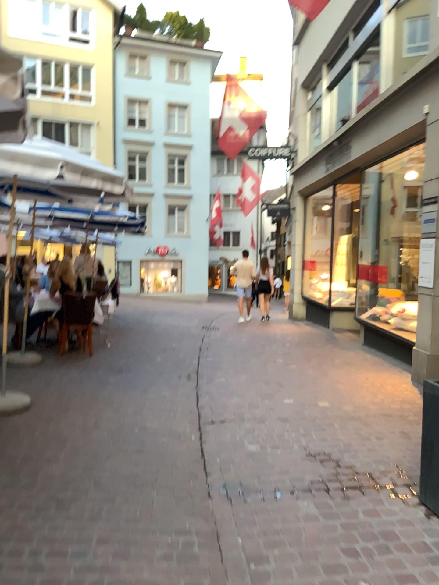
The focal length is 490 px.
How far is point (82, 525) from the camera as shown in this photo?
247cm

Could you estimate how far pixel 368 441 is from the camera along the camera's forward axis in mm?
3678

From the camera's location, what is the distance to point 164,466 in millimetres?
3246

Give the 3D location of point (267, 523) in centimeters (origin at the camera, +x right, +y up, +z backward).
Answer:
(26, -125, -257)

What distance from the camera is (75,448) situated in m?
3.45

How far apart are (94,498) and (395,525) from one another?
5.39ft

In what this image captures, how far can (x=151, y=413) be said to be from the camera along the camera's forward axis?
14.1 ft

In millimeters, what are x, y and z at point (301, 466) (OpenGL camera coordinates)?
(556, -1204, -3266)

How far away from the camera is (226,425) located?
161 inches

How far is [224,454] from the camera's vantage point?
3.47m

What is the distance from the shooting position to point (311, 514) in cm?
266

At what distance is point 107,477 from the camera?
302 centimetres

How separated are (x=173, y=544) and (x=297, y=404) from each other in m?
2.46

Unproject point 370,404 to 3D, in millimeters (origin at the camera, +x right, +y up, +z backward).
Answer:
(1418, -1107, -4566)
